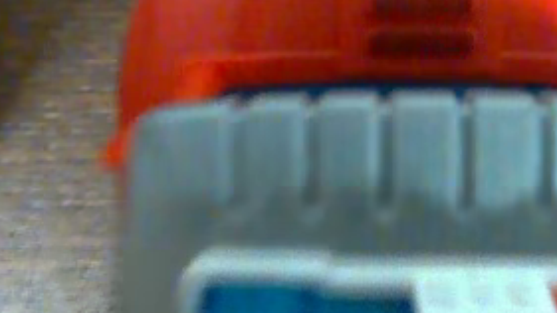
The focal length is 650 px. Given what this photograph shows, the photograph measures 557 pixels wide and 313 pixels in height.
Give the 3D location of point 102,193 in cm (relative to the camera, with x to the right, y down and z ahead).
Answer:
(-2.8, 0.6, 10.9)

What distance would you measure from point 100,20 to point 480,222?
79 millimetres

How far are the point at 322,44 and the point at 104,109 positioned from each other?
0.059 meters

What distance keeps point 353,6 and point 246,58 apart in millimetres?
10

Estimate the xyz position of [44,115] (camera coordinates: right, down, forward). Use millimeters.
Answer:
(-37, -6, 108)

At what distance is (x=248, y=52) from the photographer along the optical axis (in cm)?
5.7

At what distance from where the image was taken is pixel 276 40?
5.7 cm

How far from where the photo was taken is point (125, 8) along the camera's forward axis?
0.103 m

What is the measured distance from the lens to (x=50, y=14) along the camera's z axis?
0.105 meters

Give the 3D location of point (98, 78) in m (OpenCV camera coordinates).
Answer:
(-0.028, -0.012, 0.106)

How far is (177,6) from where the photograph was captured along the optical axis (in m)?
0.061

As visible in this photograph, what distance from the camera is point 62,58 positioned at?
10.6cm

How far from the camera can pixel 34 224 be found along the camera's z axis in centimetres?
11.2

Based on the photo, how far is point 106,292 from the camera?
0.113 metres

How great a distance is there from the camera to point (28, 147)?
109mm
